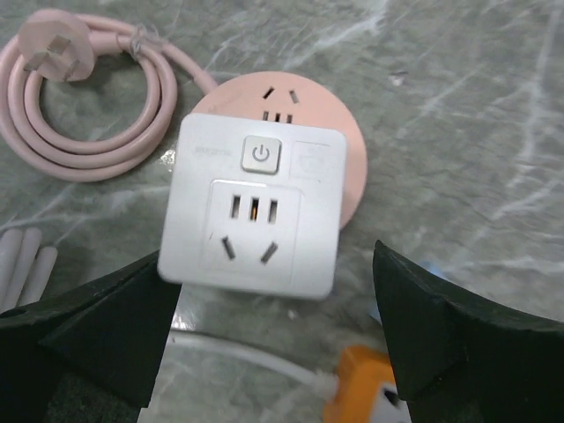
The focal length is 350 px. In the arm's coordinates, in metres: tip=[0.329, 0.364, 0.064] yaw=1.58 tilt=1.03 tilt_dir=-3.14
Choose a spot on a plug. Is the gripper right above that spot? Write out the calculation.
Plug: at (253, 211)
Going straight down, the gripper lands at: (276, 252)
Gap right in the picture ≈ -0.006 m
Gap up in the picture ≈ 0.013 m
Picture right, in the arm's axes = (cos(yaw), sin(yaw)) = (cos(1.58), sin(1.58)) = (-0.009, 1.000)
Picture up, in the arm's axes = (-sin(yaw), cos(yaw)) = (-1.000, -0.009)
Move = gap right · picture right + gap up · picture up = -0.006 · (-0.009, 1.000) + 0.013 · (-1.000, -0.009) = (-0.013, -0.006) m
Target = tip + move = (0.329, 0.364) + (-0.013, -0.006) = (0.316, 0.358) m
Distance to move = √((-0.013)² + (-0.006)²) = 0.014 m
Lined up (within 0.02 m)? 0.014 < 0.02, so yes
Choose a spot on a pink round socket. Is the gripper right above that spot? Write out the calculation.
Pink round socket: at (267, 96)
Going straight down, the gripper lands at: (276, 252)
Gap right in the picture ≈ -0.006 m
Gap up in the picture ≈ 0.084 m
Picture right, in the arm's axes = (cos(yaw), sin(yaw)) = (cos(1.58), sin(1.58)) = (-0.009, 1.000)
Picture up, in the arm's axes = (-sin(yaw), cos(yaw)) = (-1.000, -0.009)
Move = gap right · picture right + gap up · picture up = -0.006 · (-0.009, 1.000) + 0.084 · (-1.000, -0.009) = (-0.084, -0.007) m
Target = tip + move = (0.329, 0.364) + (-0.084, -0.007) = (0.245, 0.357) m
Distance to move = √((-0.084)² + (-0.007)²) = 0.084 m
Lined up (within 0.02 m)? 0.084 ≥ 0.02, so no
